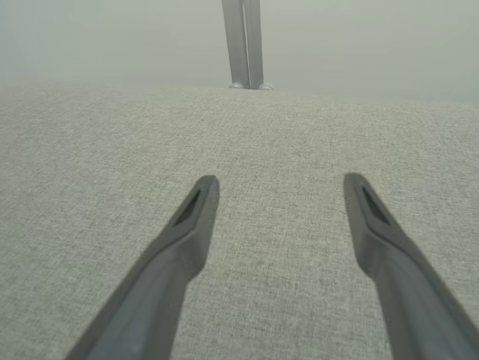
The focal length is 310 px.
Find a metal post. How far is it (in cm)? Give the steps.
Location: (236, 8)
Edges: (222, 11), (260, 8)
Size in pixels = √((260 - 222)² + (11 - 8)²) = 38 px
Physical size ≈ 7.5 cm
Distance = focal length × physical size / size in pixels = 310 × 7.5 / 38 = 61.2 cm
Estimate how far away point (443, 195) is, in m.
0.203
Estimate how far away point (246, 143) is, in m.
0.256
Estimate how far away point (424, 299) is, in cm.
6.4
